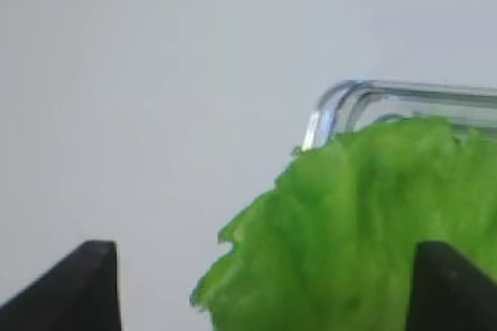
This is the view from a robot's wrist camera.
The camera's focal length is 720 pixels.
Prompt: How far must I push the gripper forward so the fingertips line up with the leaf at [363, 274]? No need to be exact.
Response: About 0.03 m

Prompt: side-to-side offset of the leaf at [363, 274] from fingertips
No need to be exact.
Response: Right 0.02 m

